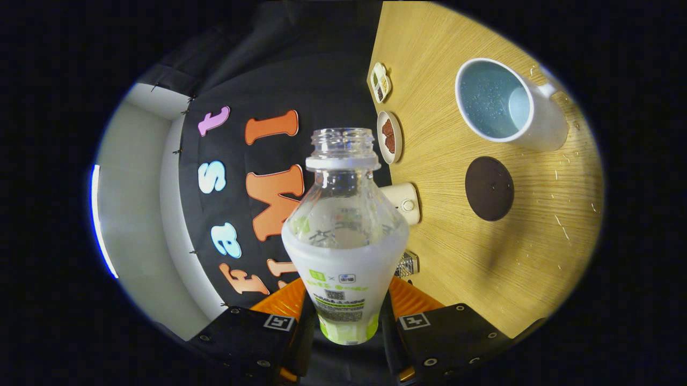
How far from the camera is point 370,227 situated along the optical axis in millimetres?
72

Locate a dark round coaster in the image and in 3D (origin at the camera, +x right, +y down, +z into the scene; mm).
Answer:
(489,188), at (203, -19, 192)

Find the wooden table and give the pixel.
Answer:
(483, 268)

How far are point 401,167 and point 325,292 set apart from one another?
0.51 meters

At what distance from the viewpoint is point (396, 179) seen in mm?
578

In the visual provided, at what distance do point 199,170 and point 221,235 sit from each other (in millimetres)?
444

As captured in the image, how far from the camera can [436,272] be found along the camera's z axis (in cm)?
35.7

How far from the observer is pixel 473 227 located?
9.12 inches

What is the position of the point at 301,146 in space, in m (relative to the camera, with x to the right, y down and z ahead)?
(-0.204, -0.271, 0.724)

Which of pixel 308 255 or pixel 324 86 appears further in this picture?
pixel 324 86

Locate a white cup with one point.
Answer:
[507, 104]

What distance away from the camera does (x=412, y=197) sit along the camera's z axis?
0.42 m

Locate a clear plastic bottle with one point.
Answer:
(343,236)

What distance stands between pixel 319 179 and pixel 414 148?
40.4cm

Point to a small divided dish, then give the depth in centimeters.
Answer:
[381, 81], 46.1 centimeters

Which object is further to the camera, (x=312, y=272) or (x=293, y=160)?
(x=293, y=160)

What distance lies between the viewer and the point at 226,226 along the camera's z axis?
2.499ft

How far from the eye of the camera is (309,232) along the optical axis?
0.236ft

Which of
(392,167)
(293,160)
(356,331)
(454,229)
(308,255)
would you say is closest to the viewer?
(308,255)

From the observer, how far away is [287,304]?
3.46 inches

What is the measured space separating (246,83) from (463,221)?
1246 mm

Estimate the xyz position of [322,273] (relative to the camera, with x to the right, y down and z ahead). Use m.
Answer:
(-0.011, 0.037, 0.070)
